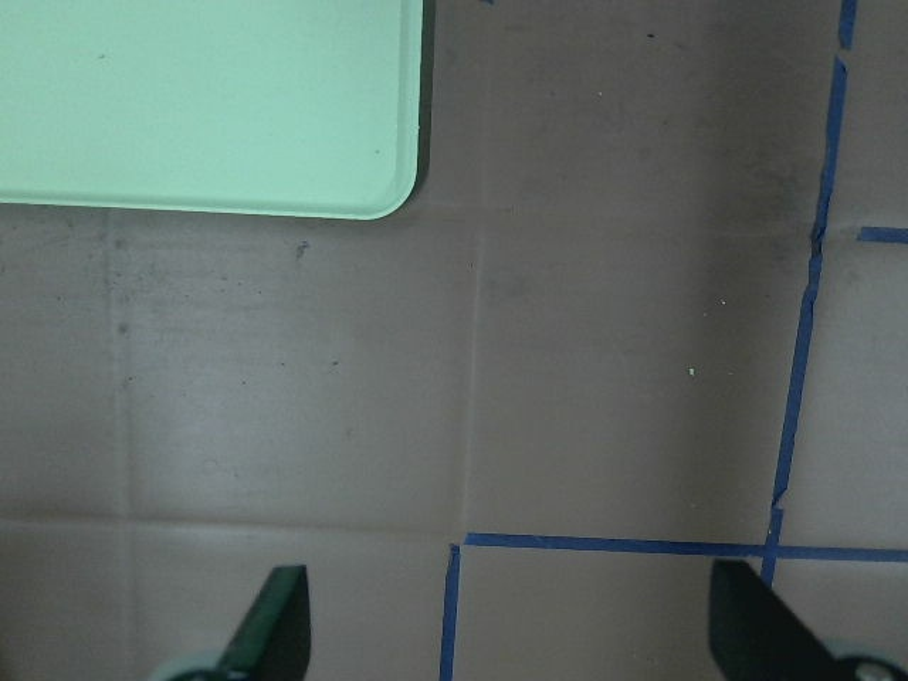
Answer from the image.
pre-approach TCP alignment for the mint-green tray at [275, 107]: 13.3 centimetres to the left / 18.3 centimetres up.
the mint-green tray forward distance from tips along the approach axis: 28.9 centimetres.
